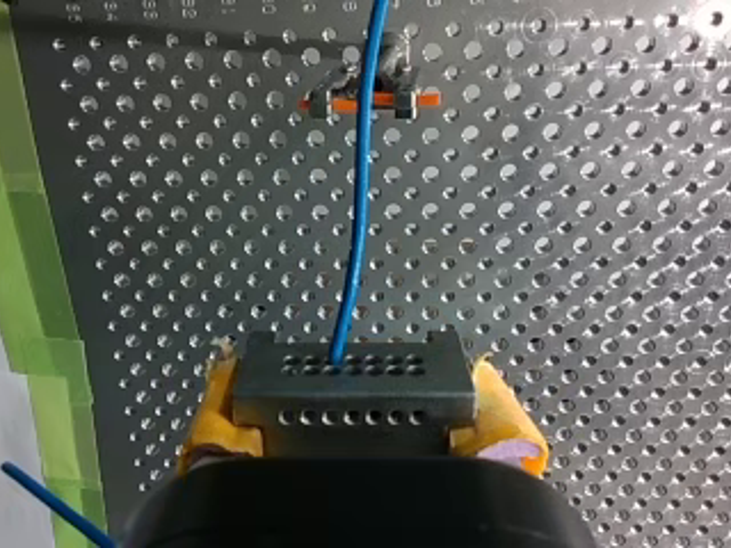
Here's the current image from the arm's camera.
<question>From the camera, how far is the spot at pixel x=266, y=323?</question>
<answer>403 millimetres.</answer>
<question>Taking the spot at pixel x=576, y=51 as the closer one, how much farther is the spot at pixel x=633, y=526?</question>
<answer>102 millimetres.</answer>
<question>farther from camera: the spot at pixel x=494, y=133 than the spot at pixel x=540, y=428? Yes or no?</question>
<answer>No.</answer>
<question>In this photo, does the spot at pixel x=55, y=49 lie less than 510 millimetres from the point the shot was taken from? Yes or no?</question>
<answer>Yes.</answer>
<question>Straight-line distance, the spot at pixel x=55, y=49 to the spot at pixel x=266, y=323?</question>
<answer>183 millimetres.</answer>
<question>Estimate the camera's range to the spot at pixel x=133, y=480.</question>
<answer>454 millimetres.</answer>
<question>How far would I have to move to get from the spot at pixel x=633, y=526 to the spot at pixel x=576, y=51 in a straight line?</question>
<answer>294 millimetres.</answer>
<question>Measure how far the spot at pixel x=540, y=428 and the spot at pixel x=133, y=480 are from each other.</question>
<answer>267 millimetres.</answer>
